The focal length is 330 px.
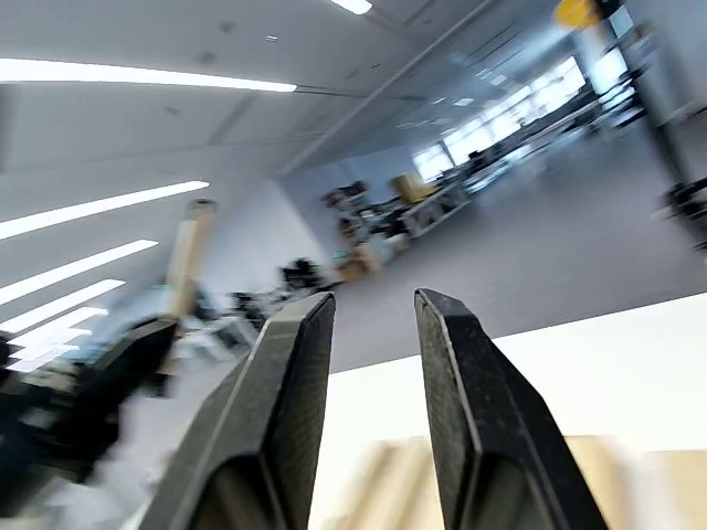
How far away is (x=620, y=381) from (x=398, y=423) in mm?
251

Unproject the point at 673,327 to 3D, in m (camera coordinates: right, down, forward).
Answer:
(0.305, 0.046, 0.332)

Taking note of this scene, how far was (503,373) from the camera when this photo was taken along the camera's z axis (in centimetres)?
6.1

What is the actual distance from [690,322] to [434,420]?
39.5 cm

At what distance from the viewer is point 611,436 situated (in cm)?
27.0

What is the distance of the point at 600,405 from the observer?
0.302 m

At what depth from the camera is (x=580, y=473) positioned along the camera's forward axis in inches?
1.96

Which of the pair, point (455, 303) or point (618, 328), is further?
point (618, 328)

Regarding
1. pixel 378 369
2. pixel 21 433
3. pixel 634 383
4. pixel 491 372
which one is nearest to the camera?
pixel 491 372

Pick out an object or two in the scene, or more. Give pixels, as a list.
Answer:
- ceiling strip lights (132, 81)
- daylight windows (520, 123)

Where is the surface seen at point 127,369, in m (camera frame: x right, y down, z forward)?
(-0.138, 0.051, 0.193)

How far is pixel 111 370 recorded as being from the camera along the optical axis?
0.626 ft

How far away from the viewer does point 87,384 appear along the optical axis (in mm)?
187

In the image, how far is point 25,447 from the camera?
0.179m

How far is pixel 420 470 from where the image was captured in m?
0.344

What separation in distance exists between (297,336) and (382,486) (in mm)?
339

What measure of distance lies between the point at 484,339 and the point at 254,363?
0.045 m

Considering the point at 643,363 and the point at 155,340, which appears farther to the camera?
the point at 643,363
